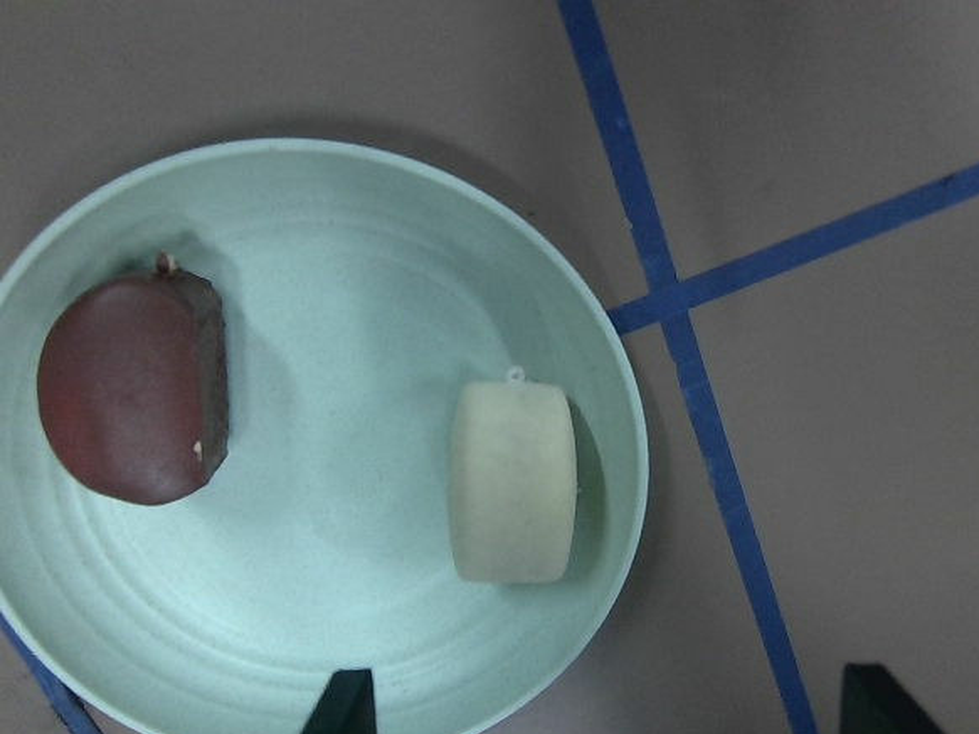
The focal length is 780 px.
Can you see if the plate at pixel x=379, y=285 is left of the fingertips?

Yes.

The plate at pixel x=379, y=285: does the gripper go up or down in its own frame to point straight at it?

Up.

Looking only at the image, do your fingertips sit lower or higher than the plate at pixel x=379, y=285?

Lower.

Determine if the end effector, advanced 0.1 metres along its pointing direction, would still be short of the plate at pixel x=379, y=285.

No.

